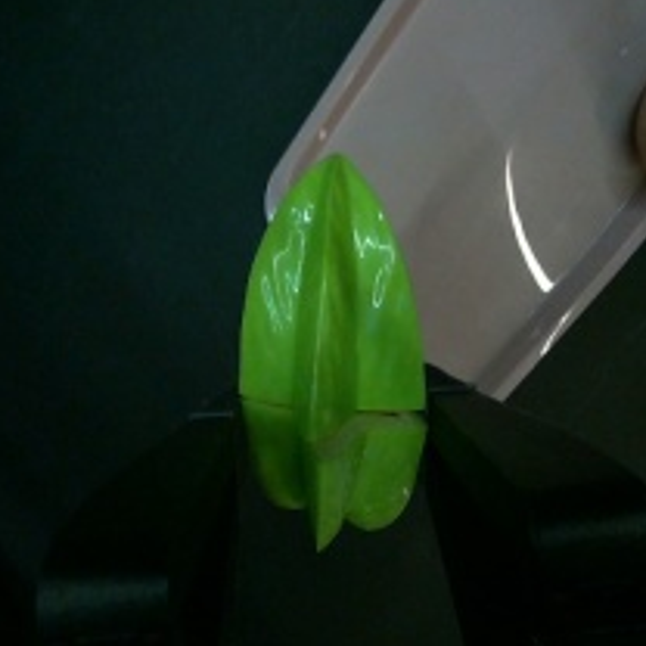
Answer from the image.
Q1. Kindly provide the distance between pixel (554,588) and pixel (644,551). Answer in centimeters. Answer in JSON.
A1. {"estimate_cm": 1.4}

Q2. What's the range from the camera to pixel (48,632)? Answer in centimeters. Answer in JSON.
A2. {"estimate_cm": 6.8}

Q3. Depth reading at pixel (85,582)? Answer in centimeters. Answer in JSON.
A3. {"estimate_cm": 6.9}

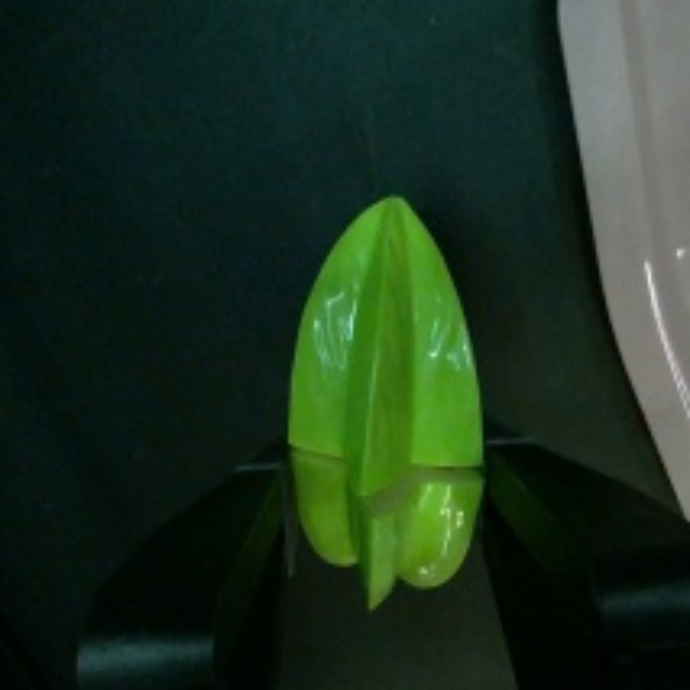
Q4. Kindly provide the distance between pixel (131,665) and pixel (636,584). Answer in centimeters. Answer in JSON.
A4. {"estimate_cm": 7.2}

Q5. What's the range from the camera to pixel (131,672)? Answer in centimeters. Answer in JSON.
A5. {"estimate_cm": 6.9}

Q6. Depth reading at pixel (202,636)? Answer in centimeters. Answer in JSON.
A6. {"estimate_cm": 7.0}

